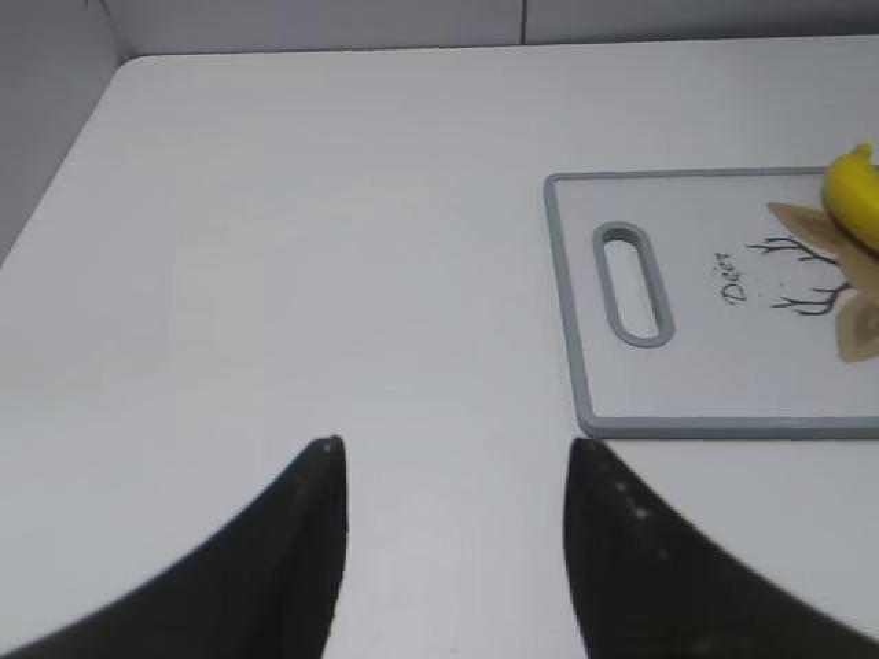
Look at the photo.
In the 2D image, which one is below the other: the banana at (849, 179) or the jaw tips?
the jaw tips

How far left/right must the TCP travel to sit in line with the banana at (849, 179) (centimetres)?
26.9 cm right

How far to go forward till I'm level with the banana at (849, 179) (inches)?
14.1 in

